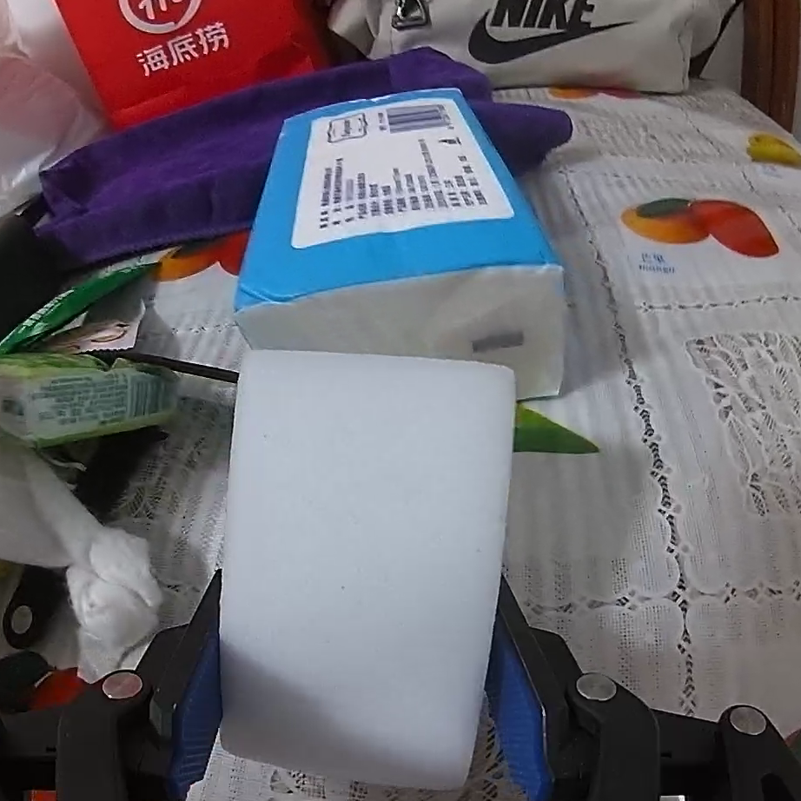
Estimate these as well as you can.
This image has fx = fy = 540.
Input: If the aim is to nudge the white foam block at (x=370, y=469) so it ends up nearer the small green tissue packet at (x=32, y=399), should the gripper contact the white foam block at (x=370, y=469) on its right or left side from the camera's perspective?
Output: right
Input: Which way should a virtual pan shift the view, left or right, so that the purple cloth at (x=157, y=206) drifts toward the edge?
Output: right
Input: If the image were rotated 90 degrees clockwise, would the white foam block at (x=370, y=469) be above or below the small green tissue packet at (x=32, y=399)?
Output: below
